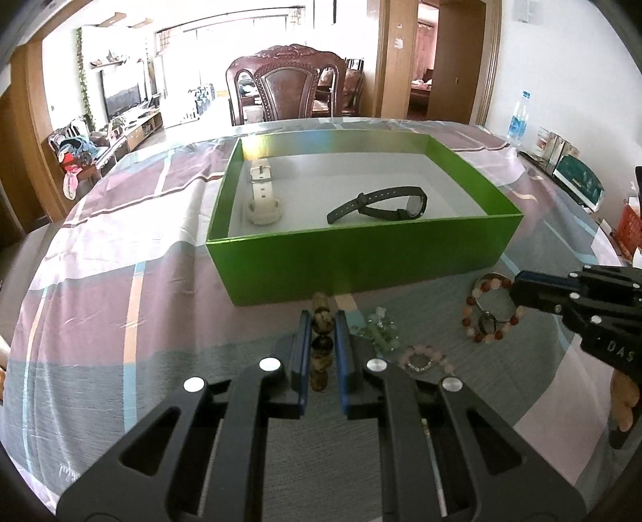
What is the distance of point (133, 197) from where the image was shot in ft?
1.074

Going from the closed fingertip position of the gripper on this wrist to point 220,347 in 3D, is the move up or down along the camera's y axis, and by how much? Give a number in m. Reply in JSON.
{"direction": "down", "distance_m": 0.036}

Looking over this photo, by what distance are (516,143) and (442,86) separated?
2.544 meters

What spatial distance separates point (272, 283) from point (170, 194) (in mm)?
271

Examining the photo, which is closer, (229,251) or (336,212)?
(229,251)

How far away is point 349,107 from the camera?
2.282 m

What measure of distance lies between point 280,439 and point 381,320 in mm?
120

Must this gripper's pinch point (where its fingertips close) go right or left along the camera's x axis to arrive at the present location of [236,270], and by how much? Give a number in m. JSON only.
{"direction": "left", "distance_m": 0.059}

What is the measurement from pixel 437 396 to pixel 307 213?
0.244 m

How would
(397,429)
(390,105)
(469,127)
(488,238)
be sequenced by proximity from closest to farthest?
1. (397,429)
2. (488,238)
3. (469,127)
4. (390,105)

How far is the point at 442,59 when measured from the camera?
210.9 cm

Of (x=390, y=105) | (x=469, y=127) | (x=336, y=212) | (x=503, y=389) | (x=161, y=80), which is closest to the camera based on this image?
(x=503, y=389)

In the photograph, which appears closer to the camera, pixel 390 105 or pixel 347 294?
pixel 347 294

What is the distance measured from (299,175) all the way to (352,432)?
0.310 metres

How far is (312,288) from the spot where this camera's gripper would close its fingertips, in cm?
6.5

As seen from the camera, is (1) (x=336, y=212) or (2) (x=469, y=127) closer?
(1) (x=336, y=212)

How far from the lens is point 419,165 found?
13.78 inches

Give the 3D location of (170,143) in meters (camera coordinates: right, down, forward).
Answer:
(-0.386, -0.285, 0.500)

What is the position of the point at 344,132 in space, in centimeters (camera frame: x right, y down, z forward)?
(3.1, -16.5, 30.3)

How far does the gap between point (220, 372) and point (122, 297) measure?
5.73 inches

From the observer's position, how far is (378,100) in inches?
74.54

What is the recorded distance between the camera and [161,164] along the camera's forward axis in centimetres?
41.3

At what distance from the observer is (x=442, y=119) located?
8.439 feet

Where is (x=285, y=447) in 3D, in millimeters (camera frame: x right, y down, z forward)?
(-23, 122, 122)

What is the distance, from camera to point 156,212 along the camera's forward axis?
295 millimetres

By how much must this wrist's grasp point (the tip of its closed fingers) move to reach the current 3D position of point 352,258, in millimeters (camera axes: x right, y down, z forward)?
(22, -32, 46)

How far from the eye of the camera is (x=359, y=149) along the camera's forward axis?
323mm
